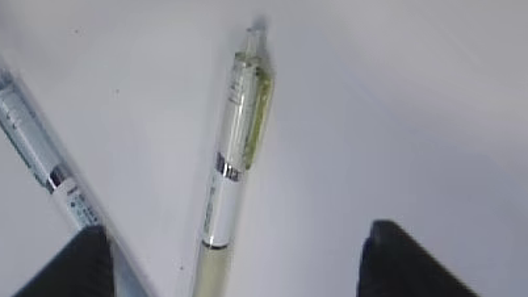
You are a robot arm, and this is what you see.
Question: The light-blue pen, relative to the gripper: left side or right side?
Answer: left

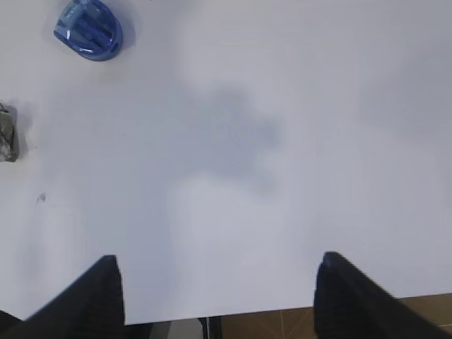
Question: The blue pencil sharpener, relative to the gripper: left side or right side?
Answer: left

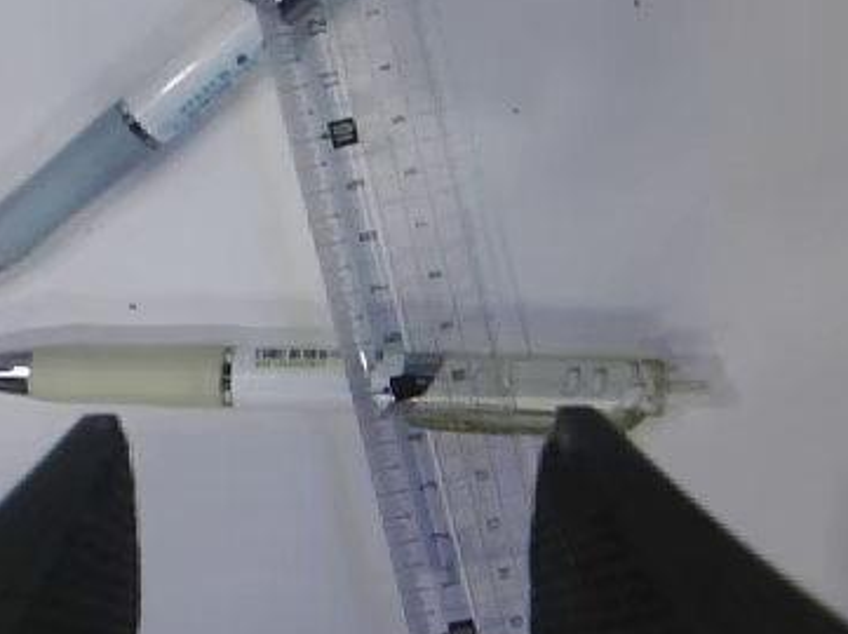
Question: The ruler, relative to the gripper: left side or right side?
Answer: right

